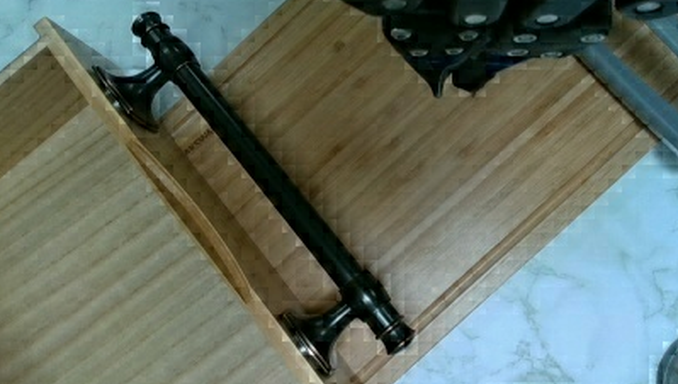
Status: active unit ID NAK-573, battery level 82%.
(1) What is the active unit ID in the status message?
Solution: The active unit ID is NAK-573.
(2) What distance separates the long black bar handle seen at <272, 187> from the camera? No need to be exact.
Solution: About 38 cm
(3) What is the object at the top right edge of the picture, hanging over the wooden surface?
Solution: It is a black gripper with silver-coloured round fasteners on it.
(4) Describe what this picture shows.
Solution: A wooden drawer or box with a dark bar handle sits over a wooden board on a white marbled surface, with part of a black gripper at the top.
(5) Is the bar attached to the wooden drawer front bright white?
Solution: No, it's black.
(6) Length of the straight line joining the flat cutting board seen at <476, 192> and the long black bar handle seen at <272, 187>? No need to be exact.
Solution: About 16 cm
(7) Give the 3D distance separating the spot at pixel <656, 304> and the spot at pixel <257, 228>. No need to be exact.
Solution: About 32 cm
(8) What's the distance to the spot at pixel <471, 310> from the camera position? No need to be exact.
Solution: About 41 cm
